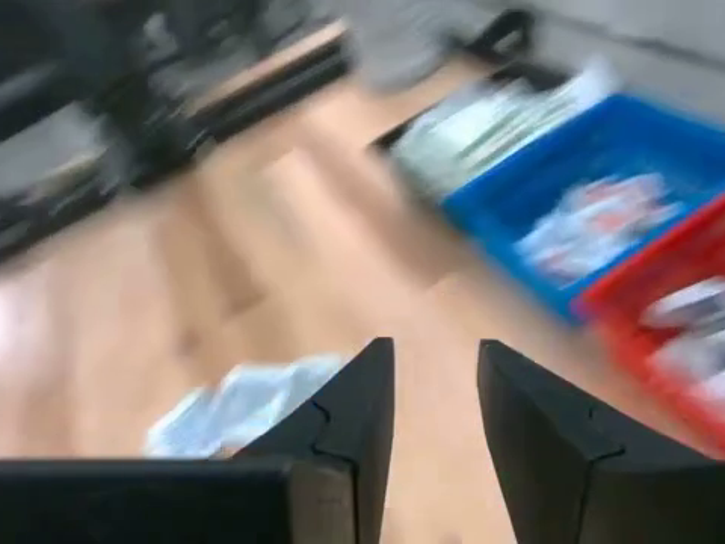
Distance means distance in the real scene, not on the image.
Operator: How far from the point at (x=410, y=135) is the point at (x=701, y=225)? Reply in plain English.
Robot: My estimate is 22cm.
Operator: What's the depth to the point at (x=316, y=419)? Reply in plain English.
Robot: Somewhere near 7cm.
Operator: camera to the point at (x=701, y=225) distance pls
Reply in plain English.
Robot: Close to 25cm.
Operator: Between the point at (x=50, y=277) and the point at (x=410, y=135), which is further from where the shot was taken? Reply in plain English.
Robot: Farther: the point at (x=50, y=277)
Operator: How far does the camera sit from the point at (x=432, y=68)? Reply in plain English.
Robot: Close to 55cm.
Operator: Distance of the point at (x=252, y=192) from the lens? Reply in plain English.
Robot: 51cm, roughly.
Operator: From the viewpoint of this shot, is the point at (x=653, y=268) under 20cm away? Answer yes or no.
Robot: no
